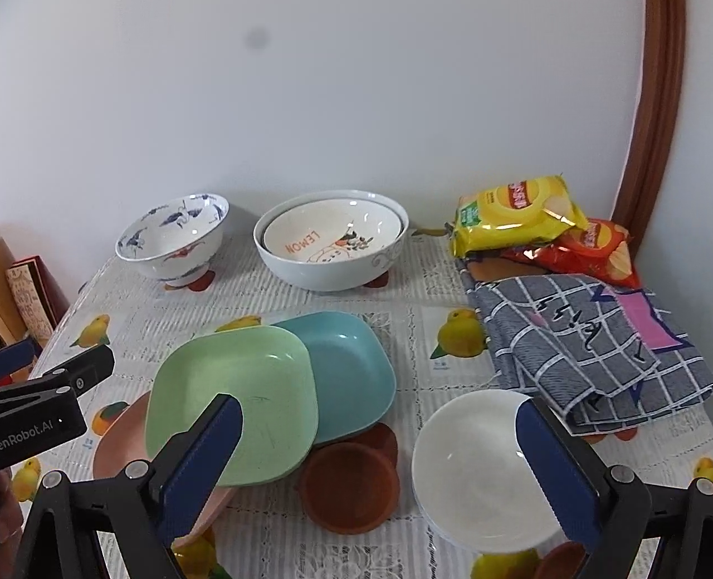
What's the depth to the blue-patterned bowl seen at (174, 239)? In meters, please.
~0.499m
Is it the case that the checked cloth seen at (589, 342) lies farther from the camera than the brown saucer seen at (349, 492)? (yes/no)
yes
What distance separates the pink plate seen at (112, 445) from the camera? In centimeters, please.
~23.8cm
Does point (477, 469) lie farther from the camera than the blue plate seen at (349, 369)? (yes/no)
no
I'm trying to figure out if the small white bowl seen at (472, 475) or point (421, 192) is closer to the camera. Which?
the small white bowl seen at (472, 475)
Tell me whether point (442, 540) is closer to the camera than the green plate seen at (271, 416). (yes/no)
yes
